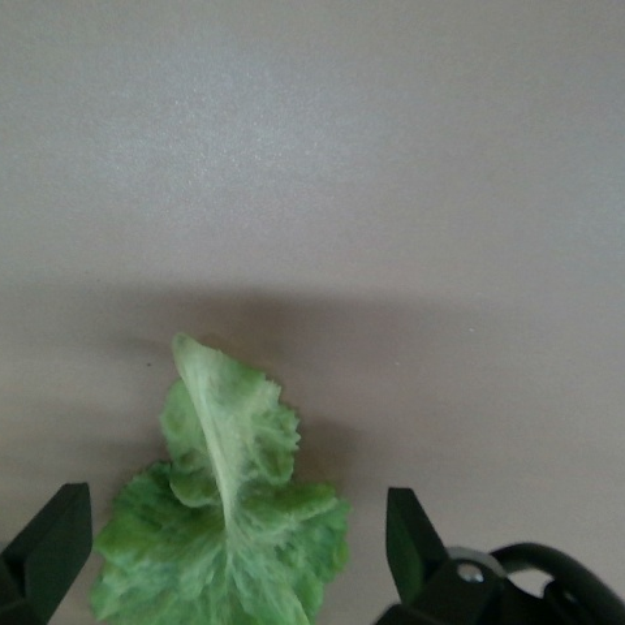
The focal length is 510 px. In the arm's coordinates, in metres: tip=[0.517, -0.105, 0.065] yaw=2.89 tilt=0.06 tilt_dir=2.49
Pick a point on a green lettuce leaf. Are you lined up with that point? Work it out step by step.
Green lettuce leaf: at (211, 541)
Where the gripper would land: (242, 443)
Error right in the image ≈ -0.016 m
Error up in the image ≈ -0.047 m
Image right, in the arm's axes = (cos(yaw), sin(yaw)) = (cos(2.89), sin(2.89)) = (-0.969, 0.249)
Image up, in the arm's axes = (-sin(yaw), cos(yaw)) = (-0.249, -0.969)
Move = error right · image right + error up · image up = -0.016 · (-0.969, 0.249) + (-0.047) · (-0.249, -0.969) = (0.027, 0.042) m
Target = tip + move = (0.517, -0.105) + (0.027, 0.042) = (0.544, -0.063) m
Length of the move = √(0.027² + 0.042²) = 0.050 m
Lined up (within 0.02 m)? 0.050 ≥ 0.02, so no
